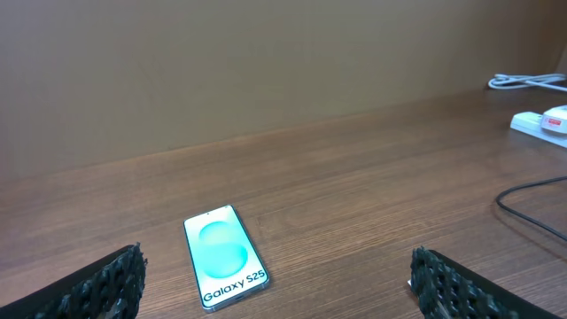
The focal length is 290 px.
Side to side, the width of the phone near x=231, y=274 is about 68 mm.
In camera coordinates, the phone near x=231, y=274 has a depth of 299 mm.
